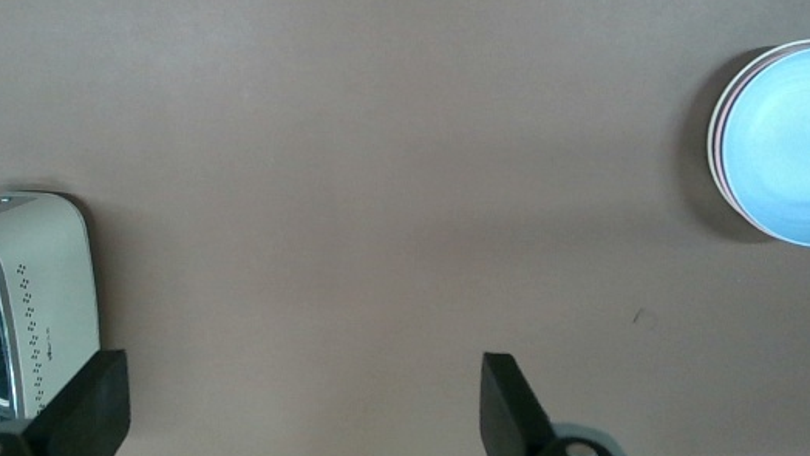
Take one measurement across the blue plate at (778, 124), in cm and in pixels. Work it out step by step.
Actual size ~ 17.9 cm
Opposite edges: (776, 61), (776, 237)
Size in pixels = 237 - 61 = 176 px
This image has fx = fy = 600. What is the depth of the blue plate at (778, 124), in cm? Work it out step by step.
Distance from the camera = focal length * actual size / size in pixels = 600 * 17.9 / 176 = 61.0 cm
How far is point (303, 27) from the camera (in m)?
0.624
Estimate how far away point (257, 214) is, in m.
0.651
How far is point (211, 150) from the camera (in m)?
0.643
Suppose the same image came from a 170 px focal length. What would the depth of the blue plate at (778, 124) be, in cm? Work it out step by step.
Distance from the camera = focal length * actual size / size in pixels = 170 * 17.9 / 176 = 17.3 cm
